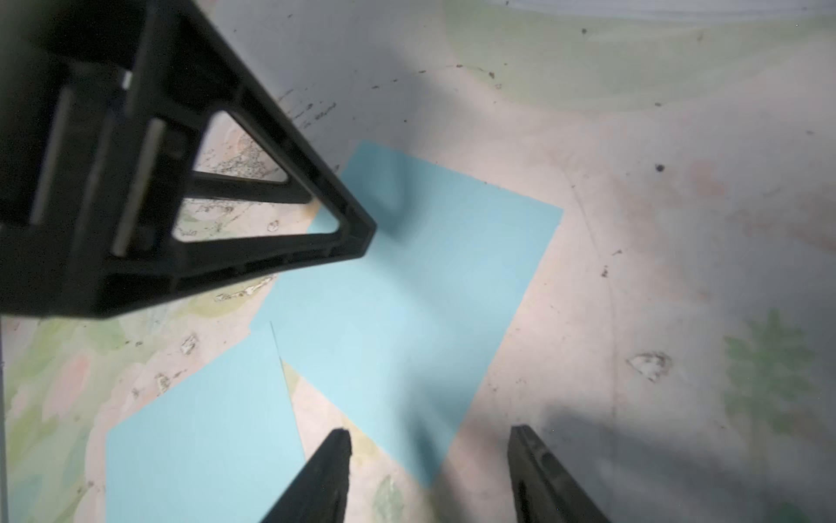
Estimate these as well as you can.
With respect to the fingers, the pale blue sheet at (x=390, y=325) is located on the left.
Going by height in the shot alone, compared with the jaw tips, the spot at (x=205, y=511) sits lower.
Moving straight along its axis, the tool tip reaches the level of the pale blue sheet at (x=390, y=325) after 0.048 meters.
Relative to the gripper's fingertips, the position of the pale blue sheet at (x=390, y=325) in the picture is higher.
